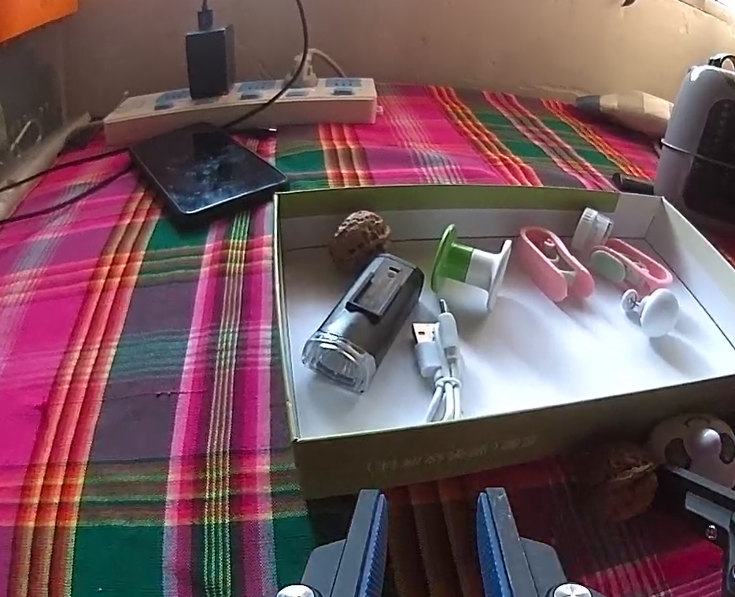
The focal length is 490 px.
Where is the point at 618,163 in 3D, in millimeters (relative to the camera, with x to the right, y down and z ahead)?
(232, -138, 408)

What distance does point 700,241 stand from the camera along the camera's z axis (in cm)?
24.0

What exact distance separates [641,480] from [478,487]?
0.189 ft

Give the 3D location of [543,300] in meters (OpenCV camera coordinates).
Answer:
(0.088, 0.000, 0.234)

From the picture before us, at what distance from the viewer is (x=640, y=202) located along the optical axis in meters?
0.27

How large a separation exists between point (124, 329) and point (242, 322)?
6.0 centimetres

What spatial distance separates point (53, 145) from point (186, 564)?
1.566 ft

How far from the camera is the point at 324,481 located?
5.63 inches

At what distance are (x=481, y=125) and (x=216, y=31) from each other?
0.858 ft

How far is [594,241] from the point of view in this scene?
253 millimetres

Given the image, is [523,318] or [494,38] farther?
[494,38]

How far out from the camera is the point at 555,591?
68mm

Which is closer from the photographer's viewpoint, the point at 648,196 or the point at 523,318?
the point at 523,318

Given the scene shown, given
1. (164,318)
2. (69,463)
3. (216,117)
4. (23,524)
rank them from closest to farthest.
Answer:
(23,524) < (69,463) < (164,318) < (216,117)

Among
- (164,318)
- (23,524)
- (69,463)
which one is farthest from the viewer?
(164,318)

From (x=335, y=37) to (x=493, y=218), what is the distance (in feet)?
1.25

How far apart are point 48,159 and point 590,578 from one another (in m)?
0.54

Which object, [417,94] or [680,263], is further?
[417,94]

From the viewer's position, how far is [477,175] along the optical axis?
13.28 inches

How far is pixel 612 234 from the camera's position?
284 millimetres

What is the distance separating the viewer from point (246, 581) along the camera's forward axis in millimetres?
129

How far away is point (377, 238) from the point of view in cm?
22.9

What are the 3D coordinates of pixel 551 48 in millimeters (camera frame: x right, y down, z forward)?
(220, -333, 535)
